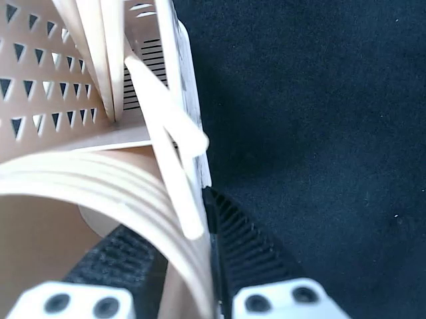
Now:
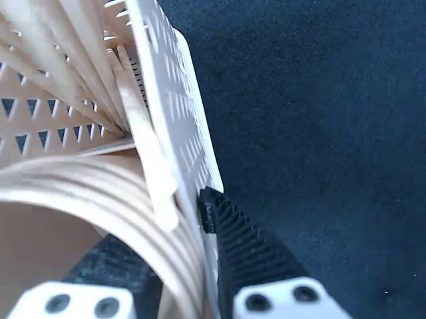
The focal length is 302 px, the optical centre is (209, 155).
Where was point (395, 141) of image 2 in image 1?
[357, 54]
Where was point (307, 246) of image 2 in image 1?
[296, 190]
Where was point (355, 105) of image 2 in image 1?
[302, 29]
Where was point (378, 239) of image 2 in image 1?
[370, 163]
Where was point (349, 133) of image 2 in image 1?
[304, 61]
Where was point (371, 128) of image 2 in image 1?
[327, 49]
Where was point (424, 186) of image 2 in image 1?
[405, 93]
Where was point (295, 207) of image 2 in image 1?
[271, 154]
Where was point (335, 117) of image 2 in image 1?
[284, 50]
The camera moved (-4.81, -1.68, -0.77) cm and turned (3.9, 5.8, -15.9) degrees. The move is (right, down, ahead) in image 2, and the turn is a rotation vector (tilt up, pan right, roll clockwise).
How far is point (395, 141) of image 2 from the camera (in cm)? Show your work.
In image 1: (357, 54)
Lens distortion: small
With the camera's turn undone = (357, 54) rotated by (-3.9, -5.8, 15.9) degrees = (337, 117)
Parallax in x = 337 - 395 = -58 px
Pixels from centre = 337 - 209 = 128 px
Depth = (focal length * move right - pixels from centre * move ahead) / parallax = (302 * (-4.81) - 128 * (-0.77)) / (-58) = (-1452.62 - (-98.56)) / (-58) = -1354.06 / (-58) = 23.3 cm
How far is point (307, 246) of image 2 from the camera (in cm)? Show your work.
In image 1: (296, 190)
Lens distortion: small
With the camera's turn undone = (296, 190) rotated by (-3.9, -5.8, 15.9) degrees = (249, 228)
Parallax in x = 249 - 307 = -58 px
Pixels from centre = 249 - 209 = 40 px
Depth = (focal length * move right - pixels from centre * move ahead) / parallax = (302 * (-4.81) - 40 * (-0.77)) / (-58) = (-1452.62 - (-30.8)) / (-58) = -1421.82 / (-58) = 24.5 cm
